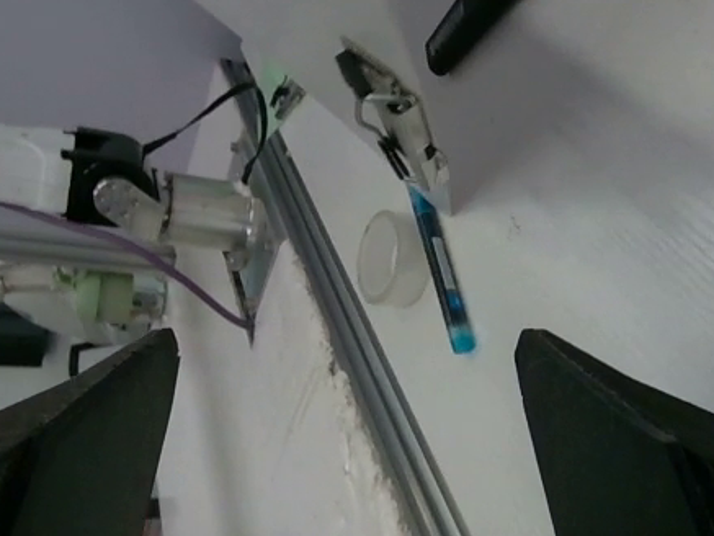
Who is nearer to the camera, the surface at (682, 139) or the surface at (549, 90)?
the surface at (682, 139)

how far away is the surface at (252, 213) from the camera in this shot
I need it in millimetres. No need to be exact.
578 millimeters

What depth does the camera see the surface at (652, 509) at (millimetres)? No need to be exact.
83 millimeters

Does the surface at (126, 205) lie farther from the camera than the surface at (38, 419)?
yes

